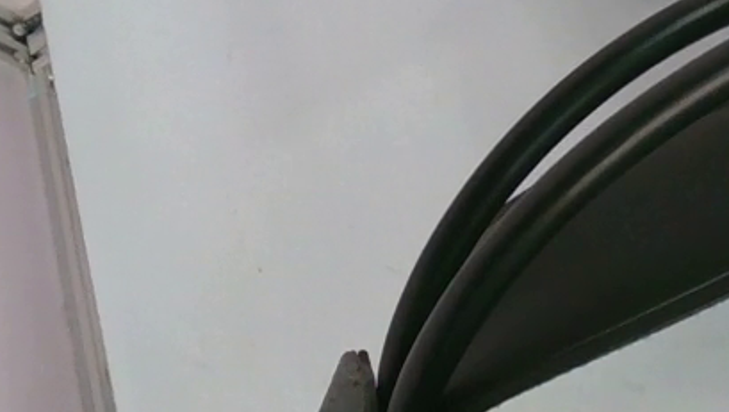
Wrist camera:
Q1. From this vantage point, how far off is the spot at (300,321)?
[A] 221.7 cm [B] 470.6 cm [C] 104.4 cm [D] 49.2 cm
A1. D

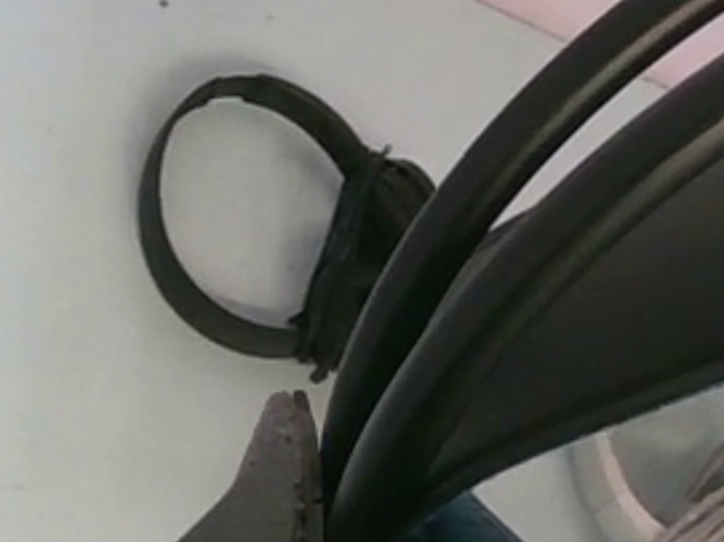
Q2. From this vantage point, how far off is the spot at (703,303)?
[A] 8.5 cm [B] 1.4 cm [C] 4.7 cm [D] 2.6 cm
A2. A

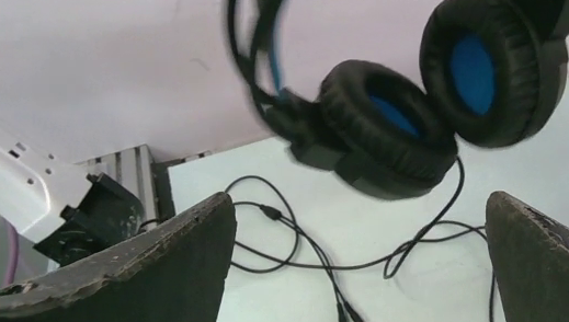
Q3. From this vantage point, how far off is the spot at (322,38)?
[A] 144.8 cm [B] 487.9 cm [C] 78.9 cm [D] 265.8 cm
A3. C

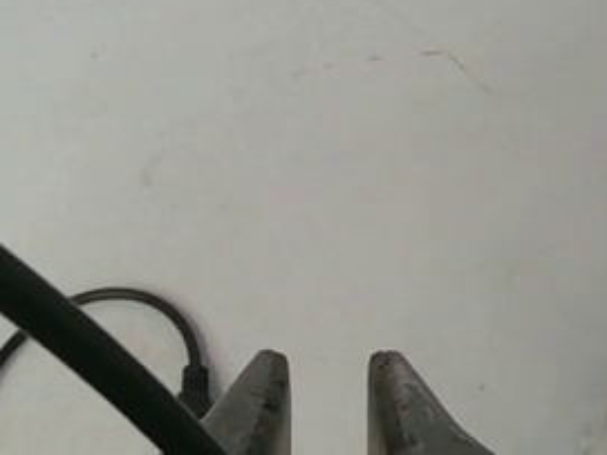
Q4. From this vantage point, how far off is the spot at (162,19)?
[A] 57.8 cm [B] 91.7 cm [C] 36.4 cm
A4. C

